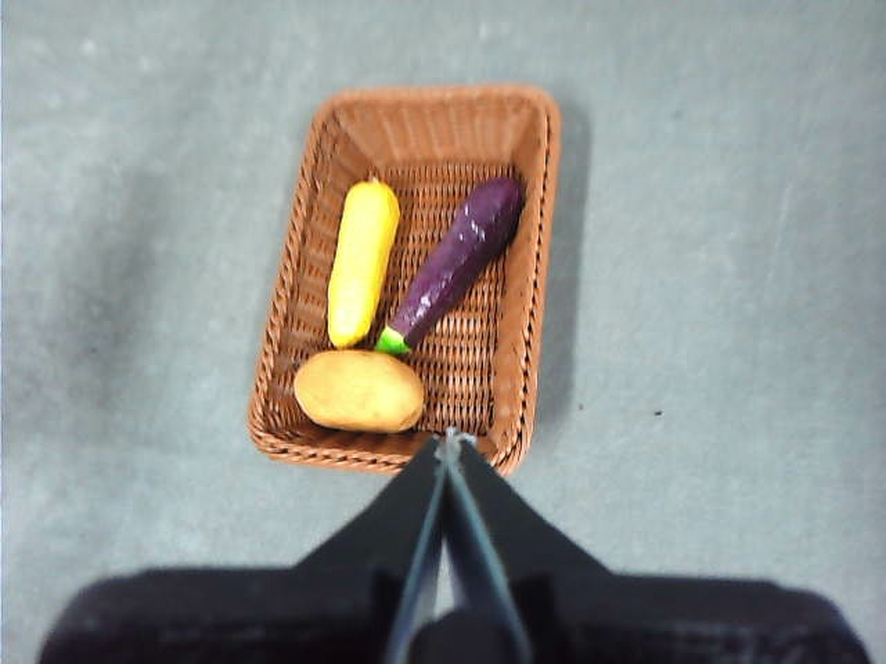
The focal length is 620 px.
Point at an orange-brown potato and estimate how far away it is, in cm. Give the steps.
Location: (357, 389)
Opposite edges: (292, 386), (423, 394)
Size in pixels = √((423 − 292)² + (394 − 386)²) = 131 px
Real size ≈ 8.8 cm
Distance = focal length × real size ÷ size in pixels = 620 × 8.8 ÷ 131 = 41.6 cm
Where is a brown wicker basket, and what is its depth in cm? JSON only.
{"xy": [512, 332], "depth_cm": 42.7}
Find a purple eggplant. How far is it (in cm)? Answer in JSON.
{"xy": [458, 260], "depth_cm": 44.8}
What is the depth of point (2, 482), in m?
0.52
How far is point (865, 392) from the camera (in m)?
0.42
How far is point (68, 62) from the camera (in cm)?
64.7
